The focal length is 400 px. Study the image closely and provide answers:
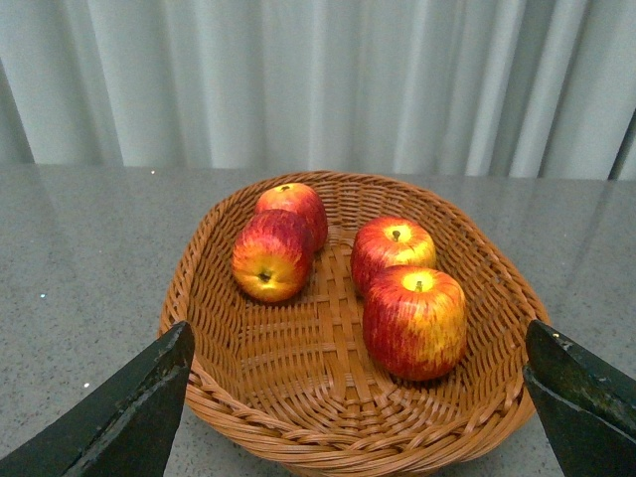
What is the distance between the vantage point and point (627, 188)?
608 millimetres

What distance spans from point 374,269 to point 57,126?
2.026 feet

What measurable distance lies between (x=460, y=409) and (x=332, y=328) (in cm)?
11.1

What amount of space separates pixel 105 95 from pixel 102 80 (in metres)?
0.024

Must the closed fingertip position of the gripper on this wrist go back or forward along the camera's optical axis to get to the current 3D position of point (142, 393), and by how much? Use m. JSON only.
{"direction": "back", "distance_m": 0.027}

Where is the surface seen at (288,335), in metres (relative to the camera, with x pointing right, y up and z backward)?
(-0.022, -0.069, -0.301)

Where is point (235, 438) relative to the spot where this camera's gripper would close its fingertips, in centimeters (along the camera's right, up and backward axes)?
(-4.4, -6.1, -6.6)

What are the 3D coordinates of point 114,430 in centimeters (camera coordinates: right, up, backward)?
(-3.4, -3.2, -6.7)

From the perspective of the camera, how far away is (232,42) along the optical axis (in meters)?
0.575

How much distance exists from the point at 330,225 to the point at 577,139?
1.516 feet

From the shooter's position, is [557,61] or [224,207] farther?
[557,61]

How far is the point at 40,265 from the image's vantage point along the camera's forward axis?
0.401m

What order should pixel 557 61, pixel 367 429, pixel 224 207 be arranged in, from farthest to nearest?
pixel 557 61, pixel 224 207, pixel 367 429

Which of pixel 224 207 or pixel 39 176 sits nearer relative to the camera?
pixel 224 207

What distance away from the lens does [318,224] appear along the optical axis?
0.371 m

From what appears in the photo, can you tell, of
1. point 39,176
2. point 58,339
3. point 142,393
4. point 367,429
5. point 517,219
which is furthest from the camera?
point 39,176

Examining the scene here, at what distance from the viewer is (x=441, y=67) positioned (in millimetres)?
591

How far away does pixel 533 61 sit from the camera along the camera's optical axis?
0.586 m

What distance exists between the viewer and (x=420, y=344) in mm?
232

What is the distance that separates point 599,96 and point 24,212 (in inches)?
32.44

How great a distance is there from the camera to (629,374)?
288 millimetres

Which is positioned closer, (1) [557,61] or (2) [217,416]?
(2) [217,416]

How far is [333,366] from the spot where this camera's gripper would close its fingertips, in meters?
0.184

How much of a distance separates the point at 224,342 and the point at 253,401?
0.164 ft

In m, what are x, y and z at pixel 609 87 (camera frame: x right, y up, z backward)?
(0.427, 0.229, -0.575)

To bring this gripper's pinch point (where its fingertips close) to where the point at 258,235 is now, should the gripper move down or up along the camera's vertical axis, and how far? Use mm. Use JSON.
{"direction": "up", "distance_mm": 29}

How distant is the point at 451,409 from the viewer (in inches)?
9.35
